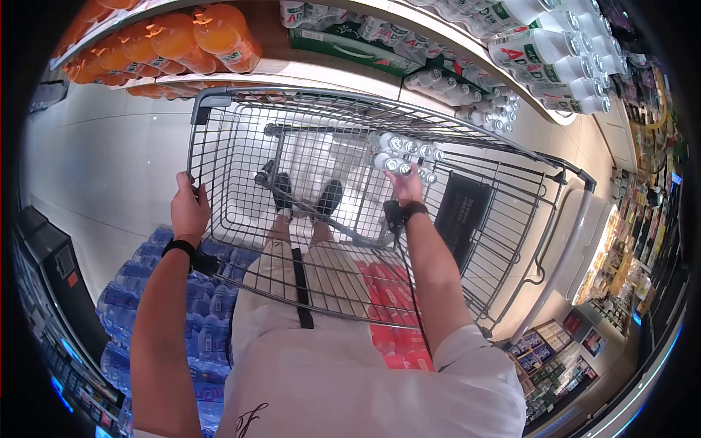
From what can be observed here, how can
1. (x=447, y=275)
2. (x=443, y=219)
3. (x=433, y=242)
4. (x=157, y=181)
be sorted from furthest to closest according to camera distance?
(x=157, y=181), (x=443, y=219), (x=433, y=242), (x=447, y=275)

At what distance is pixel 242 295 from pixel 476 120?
80.1 centimetres

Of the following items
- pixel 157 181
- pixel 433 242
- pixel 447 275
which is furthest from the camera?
pixel 157 181

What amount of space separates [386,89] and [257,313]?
2.195 feet

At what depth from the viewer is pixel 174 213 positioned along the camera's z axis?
0.31 metres

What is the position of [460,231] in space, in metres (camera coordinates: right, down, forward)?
(0.285, 0.036, 0.562)

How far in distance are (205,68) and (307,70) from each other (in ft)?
1.00

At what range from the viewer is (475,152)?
126.8cm

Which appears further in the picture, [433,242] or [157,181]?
[157,181]

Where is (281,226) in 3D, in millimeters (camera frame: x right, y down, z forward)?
(-379, 43, 1131)

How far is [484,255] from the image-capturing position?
497 mm

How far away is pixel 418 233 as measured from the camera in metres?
0.44

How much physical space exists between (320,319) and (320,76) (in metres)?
0.60

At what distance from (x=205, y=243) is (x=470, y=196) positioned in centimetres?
124.5

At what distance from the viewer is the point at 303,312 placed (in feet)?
1.31

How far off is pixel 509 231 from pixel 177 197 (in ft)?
2.28

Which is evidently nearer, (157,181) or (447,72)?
(447,72)

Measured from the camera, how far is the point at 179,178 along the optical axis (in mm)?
301

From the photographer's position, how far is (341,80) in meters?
0.55

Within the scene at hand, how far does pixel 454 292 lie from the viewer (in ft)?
1.11

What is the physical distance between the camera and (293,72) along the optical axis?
20.19 inches

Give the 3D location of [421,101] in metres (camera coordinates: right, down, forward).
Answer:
(0.206, -0.358, 0.608)
